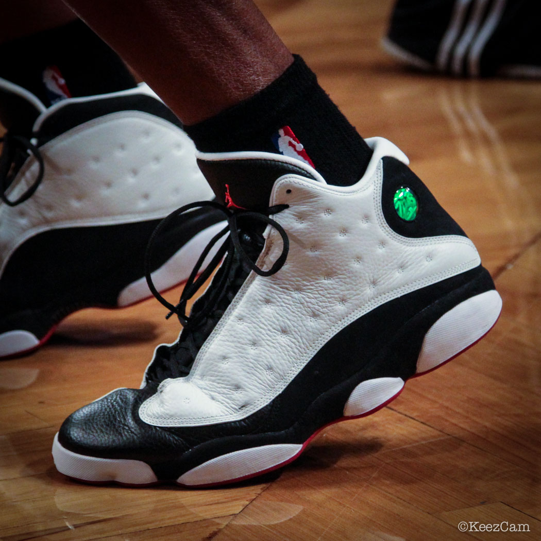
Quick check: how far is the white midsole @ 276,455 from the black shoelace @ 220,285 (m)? 0.120 m
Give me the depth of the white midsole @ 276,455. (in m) 0.669 m
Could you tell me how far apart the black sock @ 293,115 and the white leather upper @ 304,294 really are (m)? 0.118 m
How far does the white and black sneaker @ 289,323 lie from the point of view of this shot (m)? 0.675 m
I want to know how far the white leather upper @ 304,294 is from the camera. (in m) 0.674 m
